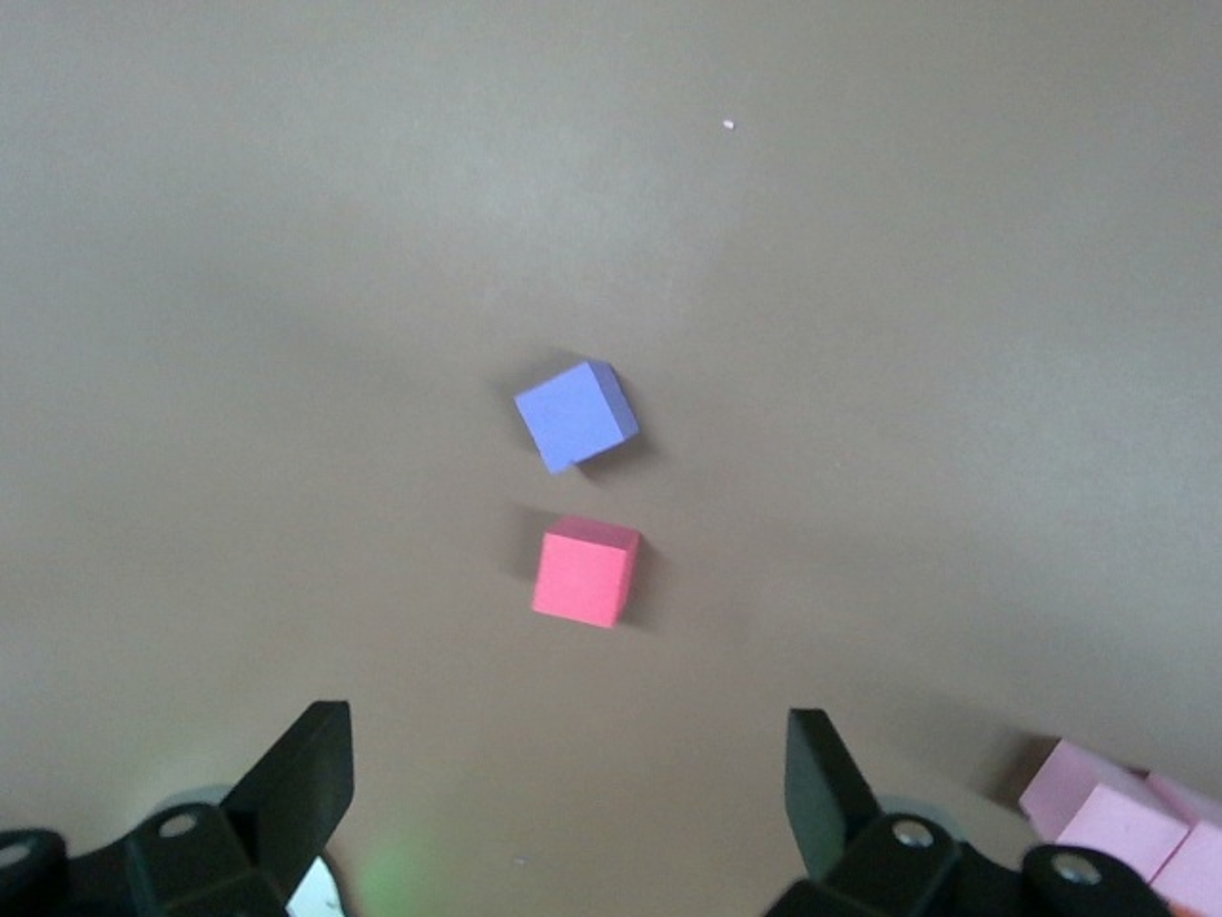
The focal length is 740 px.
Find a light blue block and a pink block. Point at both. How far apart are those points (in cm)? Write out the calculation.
Light blue block: at (579, 415), depth ≈ 50.7 cm
Pink block: at (587, 562), depth ≈ 52.2 cm
Gap across the image ≈ 10.2 cm
Depth gap = 52.2 - 50.7 = 1.5 cm
Total distance = √(gap across the image² + depth gap²) = √(10.2² + 1.5²) = 10.3 cm
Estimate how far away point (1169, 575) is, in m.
0.514
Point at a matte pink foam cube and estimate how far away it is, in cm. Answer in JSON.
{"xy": [1083, 801], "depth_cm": 48.3}
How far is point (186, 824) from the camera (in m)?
0.105
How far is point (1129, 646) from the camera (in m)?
0.525
